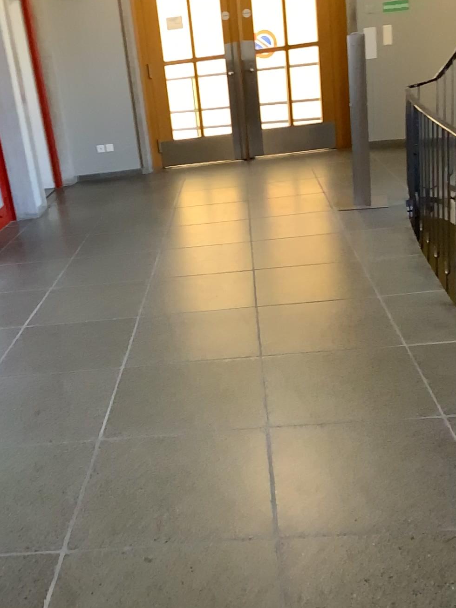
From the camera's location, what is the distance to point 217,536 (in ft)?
7.98

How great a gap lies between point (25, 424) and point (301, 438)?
47.3 inches

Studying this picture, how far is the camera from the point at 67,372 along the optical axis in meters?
3.68

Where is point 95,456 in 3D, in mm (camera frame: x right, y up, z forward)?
(-525, -601, 2945)

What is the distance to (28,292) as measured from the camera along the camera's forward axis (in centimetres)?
487

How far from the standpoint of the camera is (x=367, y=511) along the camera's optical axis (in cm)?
248

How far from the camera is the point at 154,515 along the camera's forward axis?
2560 mm

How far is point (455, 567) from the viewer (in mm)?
2216

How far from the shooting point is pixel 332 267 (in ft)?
15.7

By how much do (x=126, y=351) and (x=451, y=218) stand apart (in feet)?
5.93

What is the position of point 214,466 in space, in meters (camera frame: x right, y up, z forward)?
(-0.05, -0.61, 2.80)

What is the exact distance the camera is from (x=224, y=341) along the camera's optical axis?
12.7ft

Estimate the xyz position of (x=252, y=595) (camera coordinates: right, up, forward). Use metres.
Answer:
(0.07, -0.83, 2.17)

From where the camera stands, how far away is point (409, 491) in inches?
101
